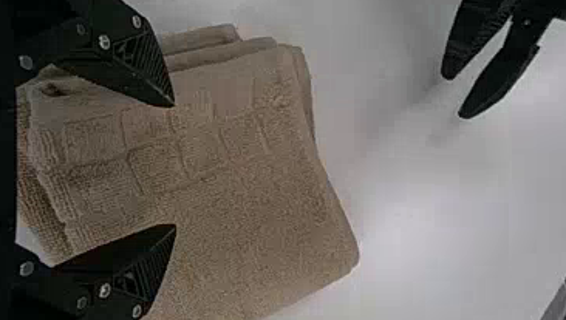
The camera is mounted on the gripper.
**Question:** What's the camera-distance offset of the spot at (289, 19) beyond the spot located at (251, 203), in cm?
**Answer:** 4.3 cm.

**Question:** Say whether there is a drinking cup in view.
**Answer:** No, there isn't.

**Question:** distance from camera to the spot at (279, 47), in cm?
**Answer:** 23.8 cm.

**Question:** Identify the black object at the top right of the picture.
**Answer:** It is a robot gripper with two pointed black fingers.

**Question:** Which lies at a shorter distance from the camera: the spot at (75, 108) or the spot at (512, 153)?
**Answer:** The spot at (75, 108).

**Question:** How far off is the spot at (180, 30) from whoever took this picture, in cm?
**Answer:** 24.5 cm.

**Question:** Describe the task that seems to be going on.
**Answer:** Robot grippers seem to be folding or handling cloth on a white surface.

